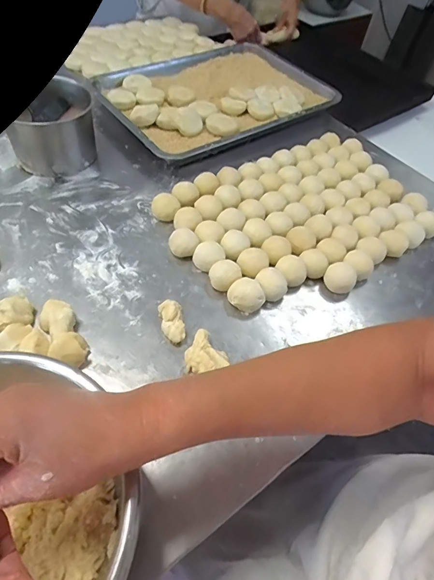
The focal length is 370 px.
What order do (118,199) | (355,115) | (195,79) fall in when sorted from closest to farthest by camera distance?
(118,199)
(195,79)
(355,115)

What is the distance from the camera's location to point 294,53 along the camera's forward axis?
133.5 centimetres

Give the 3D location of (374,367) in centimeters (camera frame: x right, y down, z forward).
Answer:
(11.8, 5.8, 28.2)

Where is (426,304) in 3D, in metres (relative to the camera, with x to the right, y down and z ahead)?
(0.328, 0.022, 0.586)

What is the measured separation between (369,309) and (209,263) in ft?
0.806

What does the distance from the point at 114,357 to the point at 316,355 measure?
268mm

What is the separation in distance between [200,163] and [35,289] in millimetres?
388

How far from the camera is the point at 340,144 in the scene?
74.7cm

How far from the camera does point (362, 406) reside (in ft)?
0.952

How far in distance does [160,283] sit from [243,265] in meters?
0.124

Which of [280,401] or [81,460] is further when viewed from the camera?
[280,401]

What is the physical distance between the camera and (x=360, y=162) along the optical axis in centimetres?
72.9

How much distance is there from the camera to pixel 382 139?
1.195 meters

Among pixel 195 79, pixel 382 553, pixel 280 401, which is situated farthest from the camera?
pixel 195 79

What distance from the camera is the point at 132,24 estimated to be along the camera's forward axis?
1028mm

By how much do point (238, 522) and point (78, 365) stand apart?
12.72 inches

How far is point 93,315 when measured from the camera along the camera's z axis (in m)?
0.499

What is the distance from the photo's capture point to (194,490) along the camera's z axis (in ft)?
1.261

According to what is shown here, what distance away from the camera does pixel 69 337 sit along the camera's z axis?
446 mm

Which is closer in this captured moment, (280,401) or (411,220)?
(280,401)

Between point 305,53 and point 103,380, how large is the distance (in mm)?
1349

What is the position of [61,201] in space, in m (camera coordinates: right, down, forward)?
(-0.257, -0.146, 0.618)

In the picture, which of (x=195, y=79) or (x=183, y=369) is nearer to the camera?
(x=183, y=369)
